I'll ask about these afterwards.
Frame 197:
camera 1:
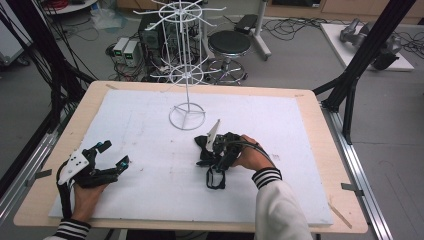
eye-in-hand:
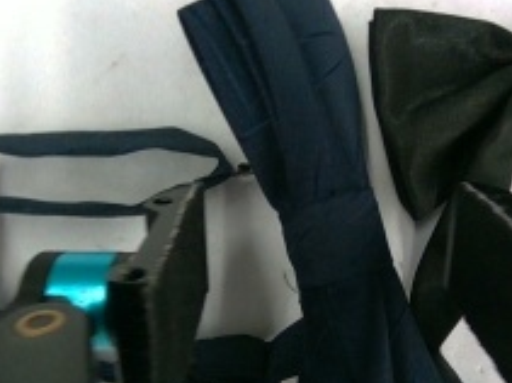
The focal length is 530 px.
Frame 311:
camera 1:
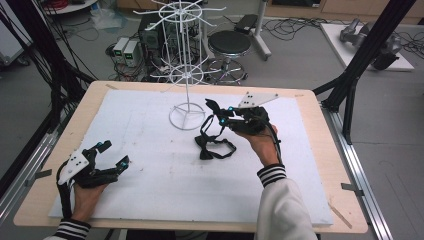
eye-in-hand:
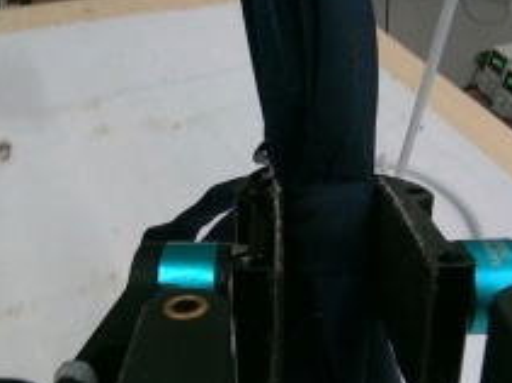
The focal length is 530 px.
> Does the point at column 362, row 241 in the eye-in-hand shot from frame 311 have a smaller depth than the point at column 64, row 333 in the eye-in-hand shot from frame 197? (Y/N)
N.
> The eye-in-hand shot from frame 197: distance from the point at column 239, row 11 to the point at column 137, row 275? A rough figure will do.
Approx. 5 centimetres.
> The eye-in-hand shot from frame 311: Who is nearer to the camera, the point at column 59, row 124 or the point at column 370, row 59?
The point at column 370, row 59.
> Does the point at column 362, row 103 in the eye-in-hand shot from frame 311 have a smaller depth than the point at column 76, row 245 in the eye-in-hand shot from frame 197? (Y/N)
Y.
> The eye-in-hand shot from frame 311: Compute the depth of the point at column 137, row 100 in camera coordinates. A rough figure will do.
Approx. 44 centimetres.
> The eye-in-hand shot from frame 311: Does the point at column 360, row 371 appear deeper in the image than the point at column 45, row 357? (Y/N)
N.
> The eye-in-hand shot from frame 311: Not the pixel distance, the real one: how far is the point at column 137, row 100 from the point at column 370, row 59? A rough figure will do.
Approx. 36 centimetres.
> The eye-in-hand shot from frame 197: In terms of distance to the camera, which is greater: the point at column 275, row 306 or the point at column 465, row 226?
The point at column 275, row 306.
